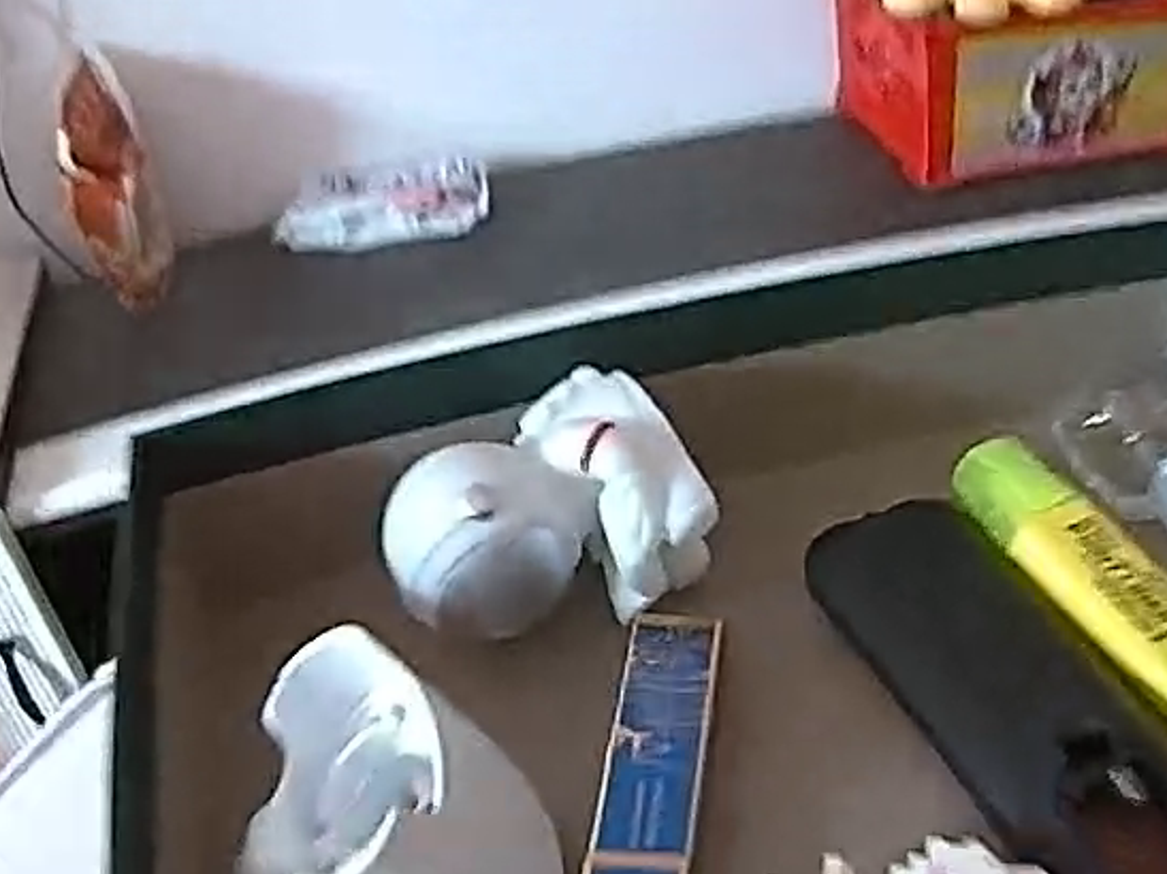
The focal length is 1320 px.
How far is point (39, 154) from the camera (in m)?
1.07
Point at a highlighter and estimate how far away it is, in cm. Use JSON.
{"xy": [1061, 533], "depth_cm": 29.5}
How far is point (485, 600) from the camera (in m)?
0.28
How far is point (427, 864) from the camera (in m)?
0.21
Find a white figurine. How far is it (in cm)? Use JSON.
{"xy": [598, 429], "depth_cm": 27.7}
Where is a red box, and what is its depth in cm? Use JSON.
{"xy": [1108, 82], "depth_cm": 108.9}
